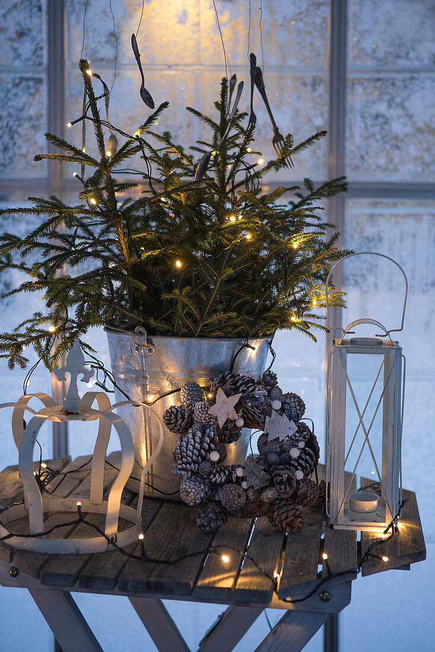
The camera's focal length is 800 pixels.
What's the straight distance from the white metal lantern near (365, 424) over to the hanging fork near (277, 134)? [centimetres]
Just about 56.2 cm.
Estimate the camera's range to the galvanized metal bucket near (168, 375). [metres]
Close to 1.198 m.
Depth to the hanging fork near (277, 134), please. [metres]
1.415 m, roughly.
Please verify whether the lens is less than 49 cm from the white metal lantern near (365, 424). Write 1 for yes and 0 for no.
0
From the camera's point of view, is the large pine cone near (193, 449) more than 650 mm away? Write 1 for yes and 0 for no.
1
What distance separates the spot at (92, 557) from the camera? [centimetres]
Somewhere near 104.3 cm.
